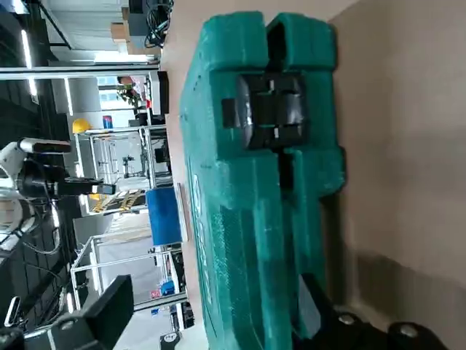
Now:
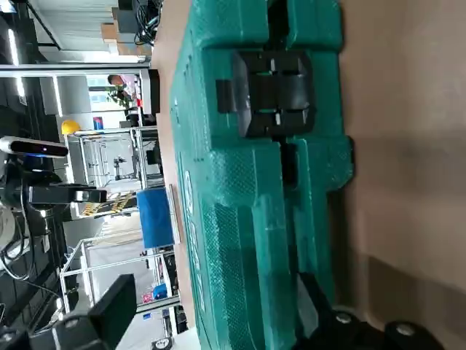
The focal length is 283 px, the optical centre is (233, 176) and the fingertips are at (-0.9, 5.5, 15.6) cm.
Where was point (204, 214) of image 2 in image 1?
[211, 214]
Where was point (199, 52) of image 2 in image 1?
[207, 74]
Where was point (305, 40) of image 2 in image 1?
[301, 63]
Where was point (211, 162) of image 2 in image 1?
[217, 170]
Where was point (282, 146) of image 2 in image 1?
[280, 156]
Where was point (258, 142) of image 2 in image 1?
[258, 153]
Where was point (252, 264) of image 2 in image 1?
[253, 260]
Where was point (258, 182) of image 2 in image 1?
[258, 188]
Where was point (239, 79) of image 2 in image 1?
[241, 98]
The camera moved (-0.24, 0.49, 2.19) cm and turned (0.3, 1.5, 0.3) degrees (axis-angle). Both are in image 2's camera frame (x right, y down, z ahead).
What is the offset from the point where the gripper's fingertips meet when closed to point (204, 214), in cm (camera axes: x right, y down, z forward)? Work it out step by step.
Match in image 1: (211, 214)
Lens distortion: small
Without the rotation = (211, 214) rotated by (-0.3, -1.5, -0.3) degrees = (204, 216)
Disparity in y = 216 - 214 = 2 px, too small to triangulate
Depth: about 18.8 cm
Right of the camera = (x - centre x) * depth / focal length = (204 - 233) * 18.8 / 283 = -1.9 cm
Down from the camera = (y - centre y) * depth / focal length = (214 - 176) * 18.8 / 283 = 2.5 cm
From the fingertips = (right, down, depth) - fingertips = (-1.9, 2.5, 18.8) - (-0.9, 5.5, 15.6) = (-1.0, -3.0, 3.2) cm
Between the fingers? no
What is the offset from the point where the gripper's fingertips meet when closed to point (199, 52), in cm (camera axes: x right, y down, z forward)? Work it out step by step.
Match in image 1: (207, 74)
Lens distortion: small
Without the rotation = (207, 74) rotated by (-0.3, -1.5, -0.3) degrees = (199, 76)
Disparity in y = 76 - 52 = 24 px
Pixels from centre = 76 - 176 = -100 px
Depth = (focal length * move down - pixels from centre * move ahead) / disparity = (283 * 0.49 - (-100) * 2.19) / 24 = (138.67 - (-219)) / 24 = 357.67 / 24 = 14.9 cm
Right of the camera = (x - centre x) * depth / focal length = (199 - 233) * 14.9 / 283 = -1.8 cm
Down from the camera = (y - centre y) * depth / focal length = (52 - 176) * 14.9 / 283 = -6.5 cm
From the fingertips = (right, down, depth) - fingertips = (-1.8, -6.5, 14.9) - (-0.9, 5.5, 15.6) = (-0.9, -12.0, -0.7) cm
Between the fingers? no
